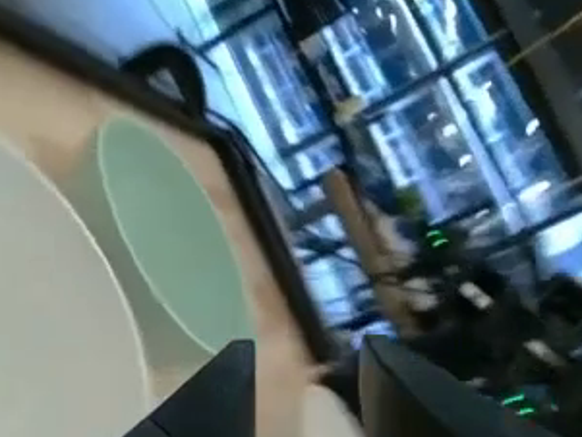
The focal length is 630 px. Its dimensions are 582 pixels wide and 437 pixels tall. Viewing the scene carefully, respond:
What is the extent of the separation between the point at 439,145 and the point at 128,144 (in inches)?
154.04

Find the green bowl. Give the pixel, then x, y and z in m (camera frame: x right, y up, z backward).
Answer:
(174, 260), at (-0.078, -0.028, -0.412)

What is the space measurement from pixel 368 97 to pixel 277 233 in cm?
355.5

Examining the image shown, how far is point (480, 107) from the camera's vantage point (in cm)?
408.4

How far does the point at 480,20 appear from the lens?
4120 millimetres

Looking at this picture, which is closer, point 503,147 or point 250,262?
point 250,262

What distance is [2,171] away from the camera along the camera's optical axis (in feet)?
0.745

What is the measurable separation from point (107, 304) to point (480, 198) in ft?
13.140

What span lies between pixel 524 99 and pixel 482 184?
1.898 ft

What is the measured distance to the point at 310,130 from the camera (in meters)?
4.324

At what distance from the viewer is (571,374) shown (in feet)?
1.847

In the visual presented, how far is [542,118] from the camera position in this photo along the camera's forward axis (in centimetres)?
400.4

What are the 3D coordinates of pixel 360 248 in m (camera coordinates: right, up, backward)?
(0.205, -0.092, -1.899)

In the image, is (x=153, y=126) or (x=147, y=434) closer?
(x=147, y=434)

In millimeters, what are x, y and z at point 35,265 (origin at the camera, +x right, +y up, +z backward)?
(-102, -19, -243)

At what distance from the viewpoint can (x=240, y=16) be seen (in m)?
4.520

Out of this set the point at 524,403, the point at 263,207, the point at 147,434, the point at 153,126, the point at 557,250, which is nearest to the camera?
the point at 147,434

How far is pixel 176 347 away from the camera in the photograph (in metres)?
0.300
